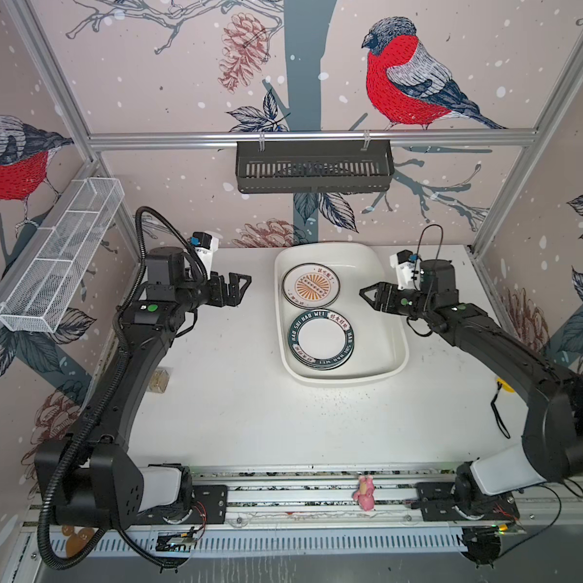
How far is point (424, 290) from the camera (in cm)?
71.5
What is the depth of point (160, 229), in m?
1.209
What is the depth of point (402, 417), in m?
0.864
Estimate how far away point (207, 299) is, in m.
0.700
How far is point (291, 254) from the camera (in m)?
1.106
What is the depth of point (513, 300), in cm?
107.8
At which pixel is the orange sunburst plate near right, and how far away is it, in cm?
(306, 285), 111.7 cm
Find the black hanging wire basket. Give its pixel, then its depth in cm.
(289, 173), 107.3 cm
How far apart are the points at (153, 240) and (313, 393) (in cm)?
76.8
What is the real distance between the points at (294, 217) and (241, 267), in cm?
27.0
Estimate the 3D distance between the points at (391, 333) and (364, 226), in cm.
40.7
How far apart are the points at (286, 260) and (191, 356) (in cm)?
39.6
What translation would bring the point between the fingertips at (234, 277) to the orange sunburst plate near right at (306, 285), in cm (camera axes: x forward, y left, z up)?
31.5, -17.7, -2.3
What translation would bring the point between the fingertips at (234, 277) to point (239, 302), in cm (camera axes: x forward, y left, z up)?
-7.4, -2.2, -5.3
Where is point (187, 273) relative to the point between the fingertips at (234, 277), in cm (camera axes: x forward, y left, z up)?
-6.9, 8.6, 0.7
